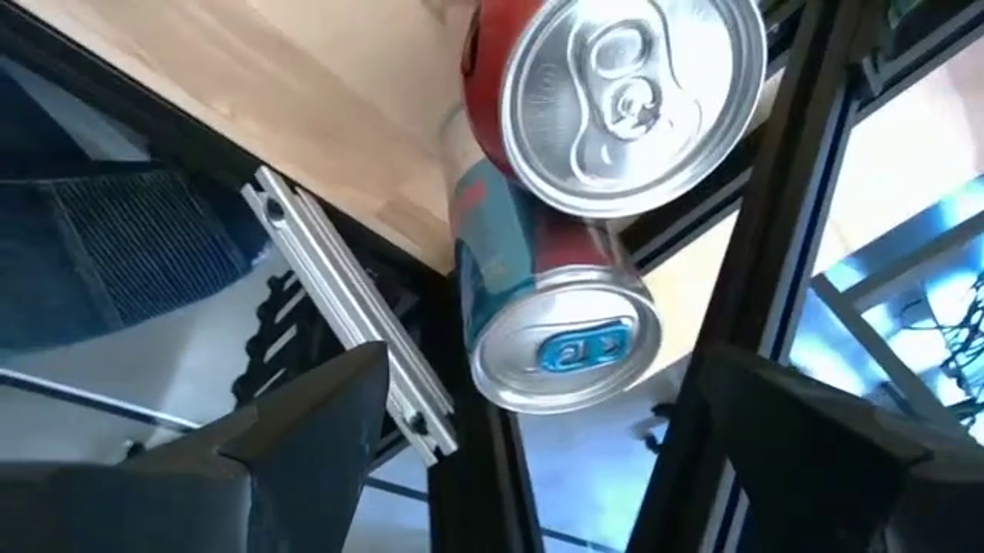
* **gripper-frame in-plane end effector move to the red can located at (624, 100):** 14 mm right and 54 mm up
* **forward gripper travel left to the red can located at (624, 100):** 7 mm
